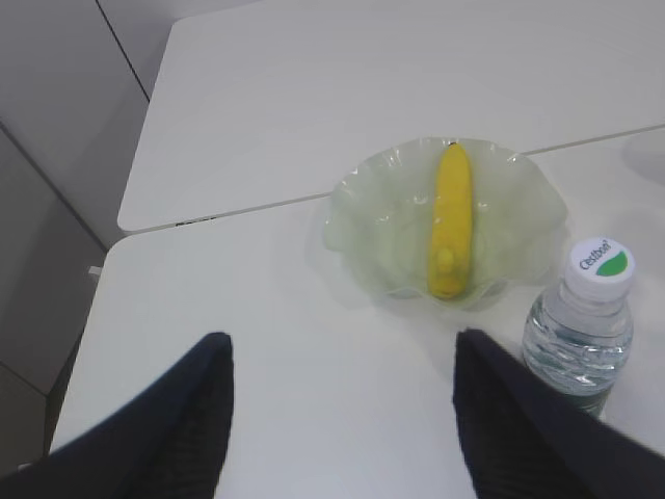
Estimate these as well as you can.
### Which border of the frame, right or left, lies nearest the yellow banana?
right

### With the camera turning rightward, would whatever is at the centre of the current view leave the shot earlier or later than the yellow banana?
earlier

